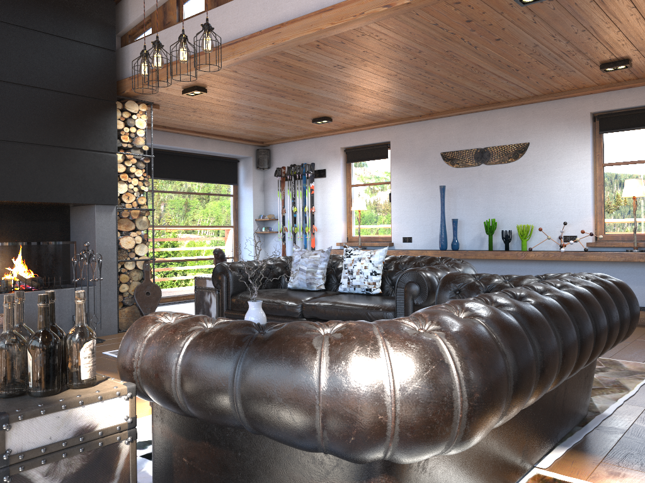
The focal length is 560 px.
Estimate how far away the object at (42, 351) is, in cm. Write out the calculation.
Endpoints: (44, 293), (44, 396)
True span ≈ 29.7 cm
Span in pixels = 396 − 293 = 103 px
Depth = focal length × true span ÷ span in pixels = 560 × 29.7 ÷ 103 = 161.5 cm
